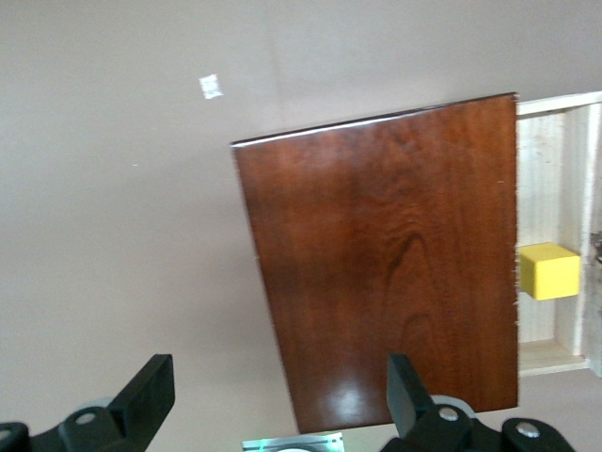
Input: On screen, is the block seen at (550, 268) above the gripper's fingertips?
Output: yes
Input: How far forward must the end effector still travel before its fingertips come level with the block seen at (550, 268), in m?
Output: 0.232
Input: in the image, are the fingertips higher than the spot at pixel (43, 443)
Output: yes
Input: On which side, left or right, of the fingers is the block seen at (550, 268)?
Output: right
